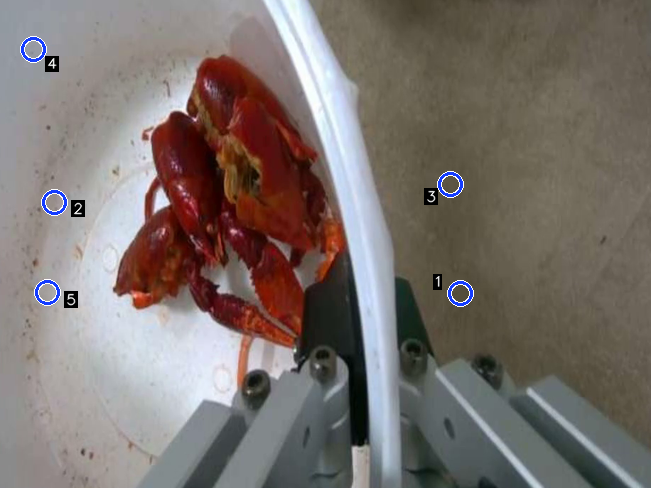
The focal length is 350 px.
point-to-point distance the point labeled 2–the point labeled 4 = 6.2 cm.
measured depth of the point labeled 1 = 69.4 cm.
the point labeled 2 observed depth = 18.6 cm.
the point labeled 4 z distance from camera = 15.0 cm.
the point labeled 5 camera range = 19.0 cm.
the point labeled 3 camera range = 68.5 cm.
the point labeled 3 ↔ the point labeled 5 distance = 64.8 cm.
